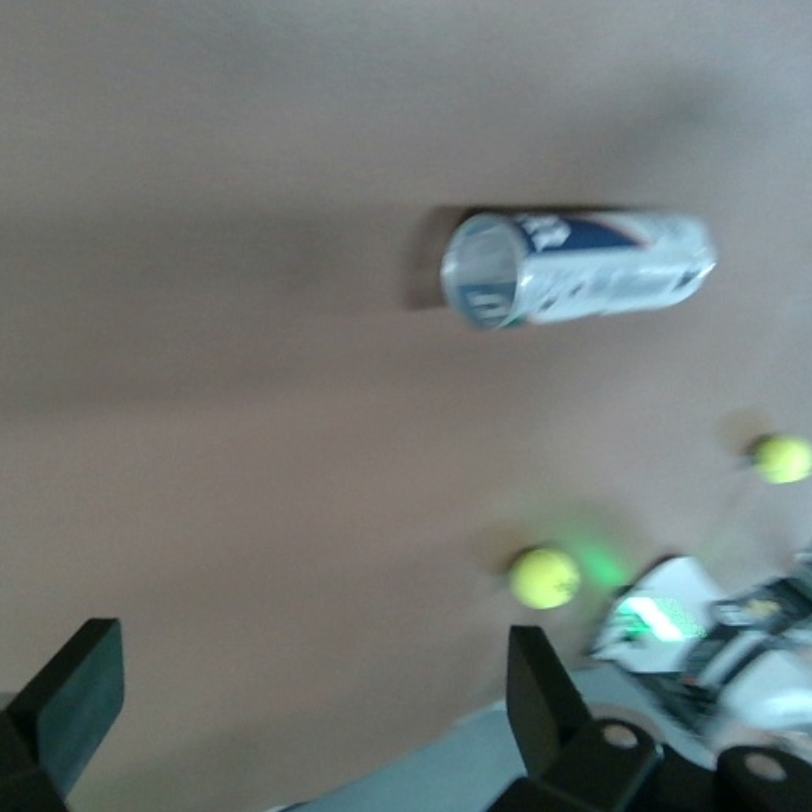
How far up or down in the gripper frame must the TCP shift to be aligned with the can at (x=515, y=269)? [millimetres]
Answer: 131 mm up
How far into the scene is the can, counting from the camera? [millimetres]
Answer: around 417 mm
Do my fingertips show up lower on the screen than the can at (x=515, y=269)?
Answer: yes
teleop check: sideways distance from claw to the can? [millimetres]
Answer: 110 mm right
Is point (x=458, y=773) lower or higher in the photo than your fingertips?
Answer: lower
